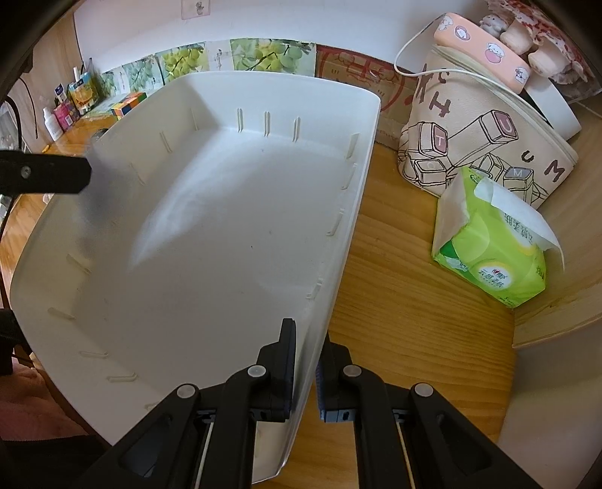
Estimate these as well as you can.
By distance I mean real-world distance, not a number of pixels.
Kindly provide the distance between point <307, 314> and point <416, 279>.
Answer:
The estimated distance from point <416, 279> to point <307, 314> is 106 mm.
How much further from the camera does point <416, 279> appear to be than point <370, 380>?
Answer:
Seen from the camera, point <416, 279> lies further off than point <370, 380> by about 124 mm.
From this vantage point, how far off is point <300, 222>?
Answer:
Measured from the camera, point <300, 222> is 208 mm away.
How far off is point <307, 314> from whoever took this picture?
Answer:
In camera coordinates, point <307, 314> has a depth of 171 mm.
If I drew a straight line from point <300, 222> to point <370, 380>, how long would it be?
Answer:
Point <370, 380> lies at a distance from point <300, 222> of about 159 mm.
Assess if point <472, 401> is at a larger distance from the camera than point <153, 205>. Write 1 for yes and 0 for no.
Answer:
0
